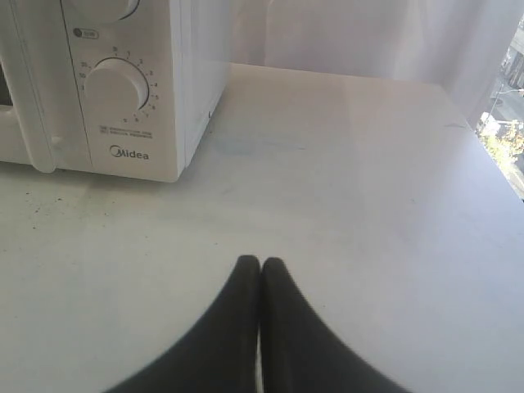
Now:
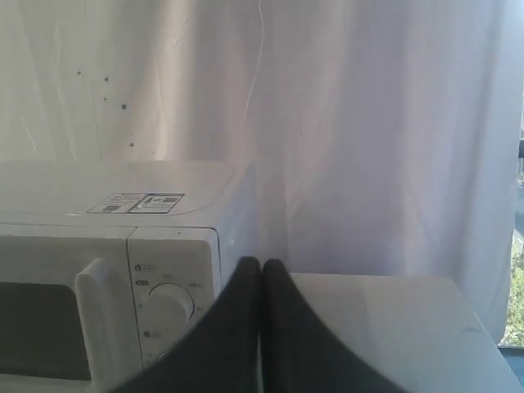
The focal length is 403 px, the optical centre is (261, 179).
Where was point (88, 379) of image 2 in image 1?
[10, 104]
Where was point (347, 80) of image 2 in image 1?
out of view
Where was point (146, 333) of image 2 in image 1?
[75, 29]
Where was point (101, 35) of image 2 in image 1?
out of view
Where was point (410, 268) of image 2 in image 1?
[395, 77]
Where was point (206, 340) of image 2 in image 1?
on the gripper
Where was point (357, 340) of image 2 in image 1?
[331, 123]
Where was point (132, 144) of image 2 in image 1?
out of view
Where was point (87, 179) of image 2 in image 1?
out of view
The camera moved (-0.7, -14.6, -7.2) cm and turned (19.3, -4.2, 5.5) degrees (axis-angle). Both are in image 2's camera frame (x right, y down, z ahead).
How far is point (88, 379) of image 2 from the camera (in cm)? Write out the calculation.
Match in image 1: (10, 104)
Lens distortion: small
With the camera's turn undone = (10, 104) rotated by (-19.3, 4.2, -5.5) degrees = (49, 263)
Disparity in y = 263 − 379 = -116 px
Pixels from centre = 263 − 179 = 84 px
Depth = (focal length × move down − pixels from centre × move ahead) / disparity = (403 × (-14.6) − 84 × (-7.2)) / (-116) = (-5883.8 − (-604.8)) / (-116) = -5279 / (-116) = 45.5 cm
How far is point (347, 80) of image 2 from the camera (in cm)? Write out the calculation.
Match in image 1: out of view, so can't triangulate
Estimated depth ≈ 76.6 cm
